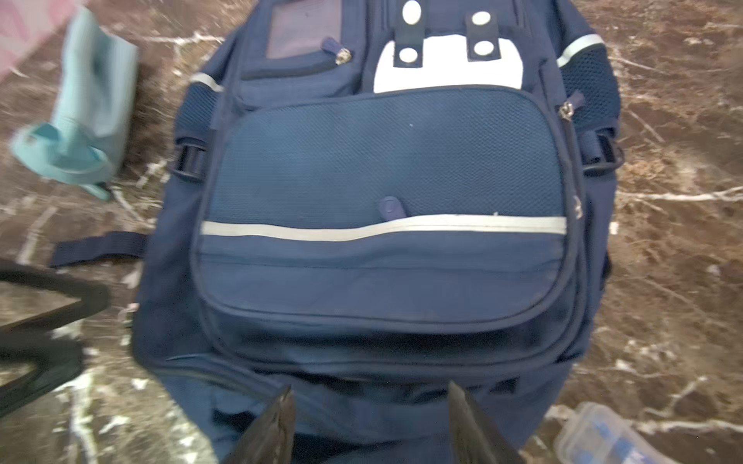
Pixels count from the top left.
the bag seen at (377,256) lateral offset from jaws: 0.007 meters to the right.
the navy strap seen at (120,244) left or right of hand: Left.
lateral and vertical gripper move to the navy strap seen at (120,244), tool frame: 0.232 meters to the left; 0.032 meters down.
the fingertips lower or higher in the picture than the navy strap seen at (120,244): Lower.
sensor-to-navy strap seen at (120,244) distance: 0.246 meters.
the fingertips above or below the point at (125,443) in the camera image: Above.
